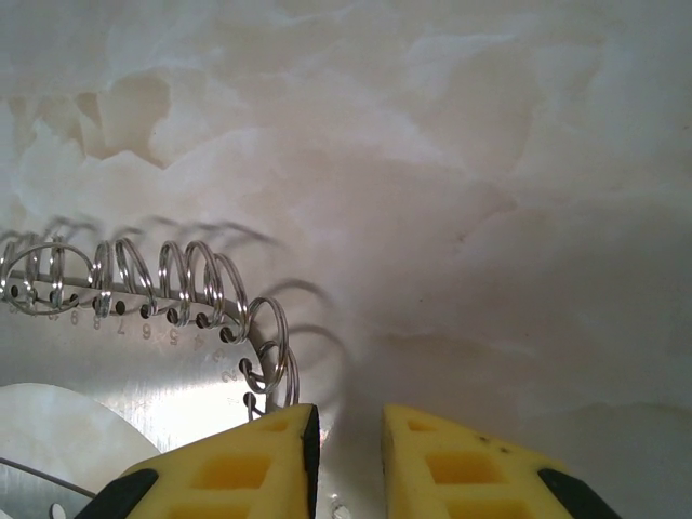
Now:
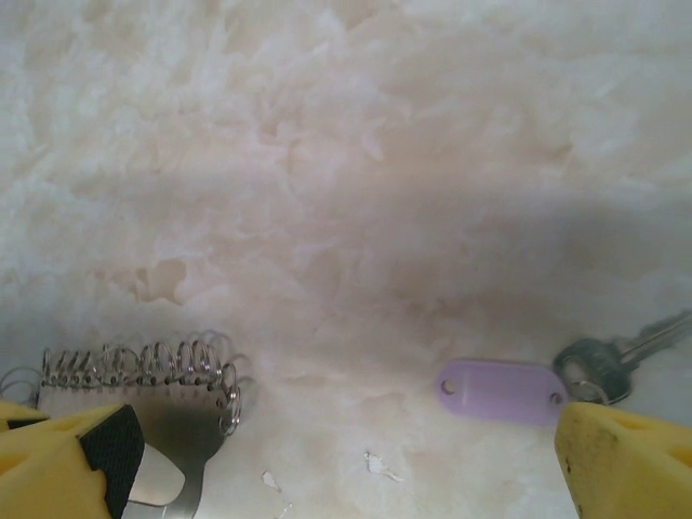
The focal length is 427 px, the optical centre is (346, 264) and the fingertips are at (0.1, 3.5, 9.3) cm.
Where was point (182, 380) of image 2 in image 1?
[172, 314]
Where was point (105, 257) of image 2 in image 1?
[23, 71]
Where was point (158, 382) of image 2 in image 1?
[128, 311]
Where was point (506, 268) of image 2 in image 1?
out of view
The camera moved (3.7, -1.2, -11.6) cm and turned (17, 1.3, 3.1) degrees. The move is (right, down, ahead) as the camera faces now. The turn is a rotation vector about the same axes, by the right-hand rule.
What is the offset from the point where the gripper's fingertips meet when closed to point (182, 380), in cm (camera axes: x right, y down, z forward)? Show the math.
Same point in image 1: (172, 314)
Lens distortion: small
Without the rotation = (172, 314) rotated by (-17, -1.3, -3.1) degrees = (151, 464)
Shift in y = 464 − 380 = 84 px
Pixels from centre = 464 − 264 = 200 px
Depth = (focal length × move down − pixels from centre × move ahead) / shift = (427 × (-1.2) − 200 × (-11.6)) / 84 = (-512.4 − (-2320)) / 84 = 1807.6 / 84 = 21.5 cm
Right of the camera = (x − centre x) × depth / focal length = (182 − 346) × 21.5 / 427 = -8.3 cm
Down from the camera = (y − centre y) × depth / focal length = (380 − 264) × 21.5 / 427 = 5.8 cm
Offset = (right, down, depth) − fingertips = (-8.3, 5.8, 21.5) − (0.1, 3.5, 9.3) = (-8.4, 2.3, 12.2) cm
Would the fingertips close on that exact spot? no
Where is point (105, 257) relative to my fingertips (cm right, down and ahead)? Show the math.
Same point in image 1: (23, 71)
Lens distortion: small
Without the rotation = (23, 71) rotated by (-17, -1.3, -3.1) degrees = (27, 224)
Shift in x = 27 − 105 = -78 px
Pixels from centre = 27 − 346 = -319 px
Depth = (focal length × move right − pixels from centre × move ahead) / shift = (427 × 3.7 − (-319) × (-11.6)) / (-78) = (1579.9 − 3700.4) / (-78) = -2120.5 / (-78) = 27.2 cm
Right of the camera ≈ -15.5 cm
Down from the camera ≈ -0.4 cm
Offset = (right, down, depth) − fingertips = (-15.5, -0.4, 27.2) − (0.1, 3.5, 9.3) = (-15.6, -3.9, 17.9) cm
Would the fingertips close on that exact spot? no
